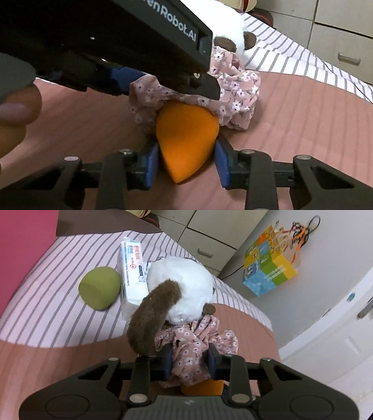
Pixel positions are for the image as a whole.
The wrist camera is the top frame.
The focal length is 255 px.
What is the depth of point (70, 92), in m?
0.22
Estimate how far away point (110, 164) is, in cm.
8.6
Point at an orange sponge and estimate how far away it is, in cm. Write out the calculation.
Location: (184, 136)
Endpoints: (170, 176), (194, 105)
Size in pixels = √((194 − 170)² + (176 − 105)²) = 75 px
Physical size ≈ 4.2 cm
Depth = focal length × physical size / size in pixels = 255 × 4.2 / 75 = 14.3 cm
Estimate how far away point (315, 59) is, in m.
0.34
